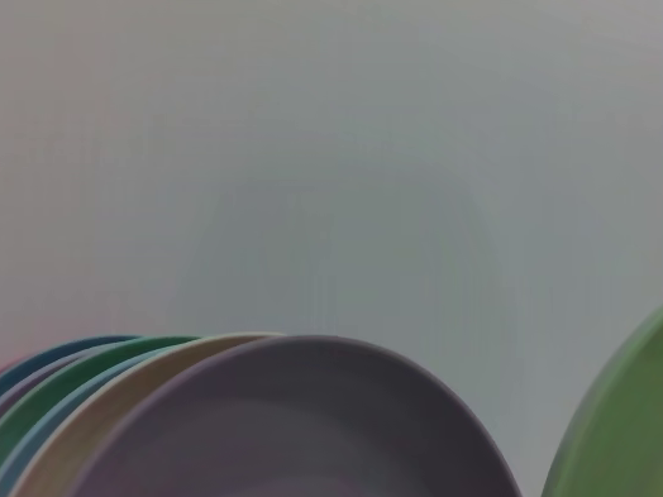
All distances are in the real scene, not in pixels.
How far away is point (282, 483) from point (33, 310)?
0.723 feet

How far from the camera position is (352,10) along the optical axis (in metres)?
0.50

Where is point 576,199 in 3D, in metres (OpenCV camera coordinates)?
(0.164, -0.033, 0.520)

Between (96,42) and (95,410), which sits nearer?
(95,410)

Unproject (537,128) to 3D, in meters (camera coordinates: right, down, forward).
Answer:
(0.138, -0.081, 0.521)

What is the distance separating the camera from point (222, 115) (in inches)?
18.32

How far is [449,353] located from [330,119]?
164mm

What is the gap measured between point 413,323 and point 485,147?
0.420ft

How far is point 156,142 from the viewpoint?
0.45m

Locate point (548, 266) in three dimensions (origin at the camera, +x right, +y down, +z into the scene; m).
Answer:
(0.142, 0.012, 0.506)

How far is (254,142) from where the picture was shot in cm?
46.8

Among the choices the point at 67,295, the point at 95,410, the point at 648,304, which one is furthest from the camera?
the point at 648,304

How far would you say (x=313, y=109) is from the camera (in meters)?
0.48

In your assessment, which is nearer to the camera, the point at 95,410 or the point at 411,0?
the point at 95,410

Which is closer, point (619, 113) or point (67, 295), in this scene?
point (67, 295)

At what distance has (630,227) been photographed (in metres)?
0.53

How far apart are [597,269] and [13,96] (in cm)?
37.9

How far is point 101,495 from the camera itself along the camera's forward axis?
215 mm

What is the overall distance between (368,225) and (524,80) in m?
0.15

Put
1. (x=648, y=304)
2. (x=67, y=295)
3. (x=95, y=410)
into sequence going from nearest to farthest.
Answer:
1. (x=95, y=410)
2. (x=67, y=295)
3. (x=648, y=304)

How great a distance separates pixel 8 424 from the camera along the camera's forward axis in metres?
0.29

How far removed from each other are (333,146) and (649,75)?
0.789ft

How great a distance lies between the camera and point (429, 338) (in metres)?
0.48
